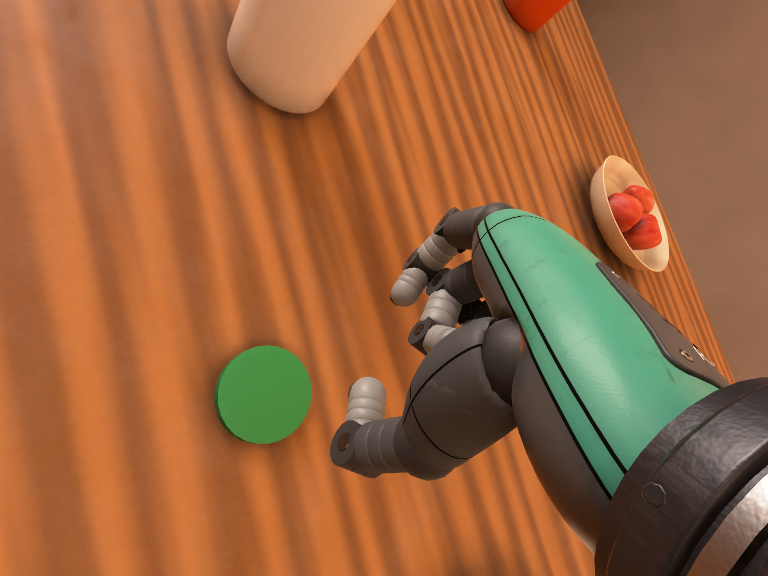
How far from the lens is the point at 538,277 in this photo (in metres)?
0.099

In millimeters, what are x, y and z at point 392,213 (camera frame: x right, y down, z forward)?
(9, -79, 419)

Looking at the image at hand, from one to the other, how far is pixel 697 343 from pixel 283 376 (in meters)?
0.901

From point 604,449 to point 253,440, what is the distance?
248 millimetres

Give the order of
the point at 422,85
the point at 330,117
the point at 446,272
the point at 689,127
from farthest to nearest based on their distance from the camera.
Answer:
the point at 689,127
the point at 422,85
the point at 330,117
the point at 446,272

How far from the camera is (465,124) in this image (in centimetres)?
54.9

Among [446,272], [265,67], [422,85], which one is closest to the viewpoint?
[446,272]

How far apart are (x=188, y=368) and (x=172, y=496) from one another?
77mm

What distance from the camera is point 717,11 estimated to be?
6.031ft

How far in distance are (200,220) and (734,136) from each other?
2463mm

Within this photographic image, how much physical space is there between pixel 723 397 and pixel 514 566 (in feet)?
1.344

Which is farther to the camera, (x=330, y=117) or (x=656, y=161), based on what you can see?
(x=656, y=161)

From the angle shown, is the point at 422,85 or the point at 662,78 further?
the point at 662,78

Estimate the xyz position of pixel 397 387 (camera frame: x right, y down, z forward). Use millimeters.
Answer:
(12, 90, 360)

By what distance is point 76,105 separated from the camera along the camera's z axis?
273 mm

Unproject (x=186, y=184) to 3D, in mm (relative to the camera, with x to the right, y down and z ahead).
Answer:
(-150, -79, 301)

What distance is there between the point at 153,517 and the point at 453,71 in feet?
1.990

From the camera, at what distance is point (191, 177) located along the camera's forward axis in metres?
0.305

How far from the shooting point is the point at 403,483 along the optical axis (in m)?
0.336

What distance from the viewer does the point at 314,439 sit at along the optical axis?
30.3 cm

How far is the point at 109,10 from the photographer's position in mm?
305

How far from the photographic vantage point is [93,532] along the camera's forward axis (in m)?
0.218

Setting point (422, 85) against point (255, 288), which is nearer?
point (255, 288)
